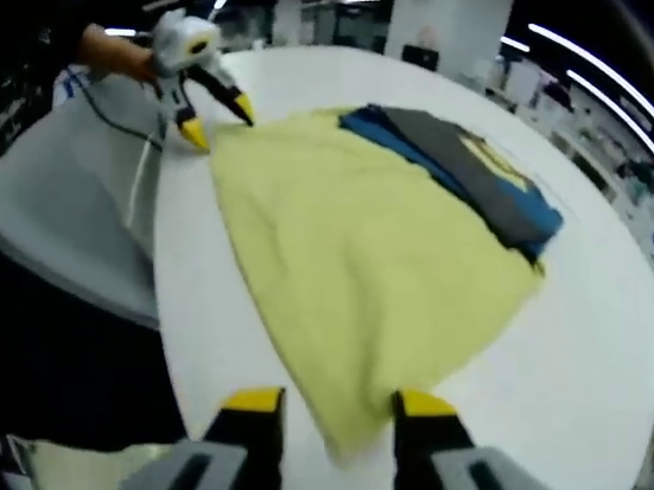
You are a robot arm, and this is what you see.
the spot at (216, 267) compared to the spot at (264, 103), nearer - the spot at (216, 267)
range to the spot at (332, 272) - 161 millimetres
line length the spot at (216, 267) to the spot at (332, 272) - 79 millimetres
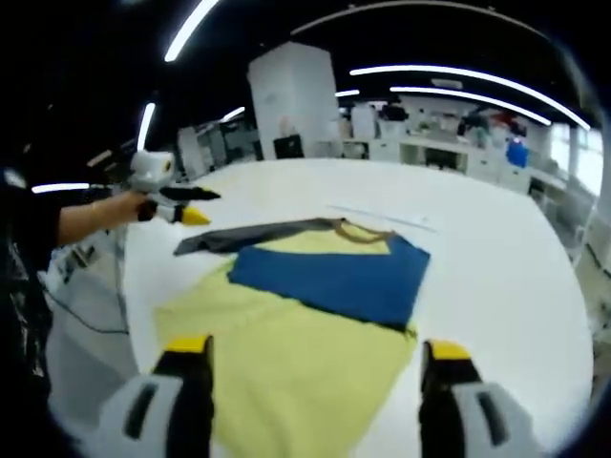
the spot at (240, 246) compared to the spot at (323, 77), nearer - the spot at (240, 246)
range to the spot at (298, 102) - 2305 millimetres
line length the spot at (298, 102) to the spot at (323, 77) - 837 millimetres
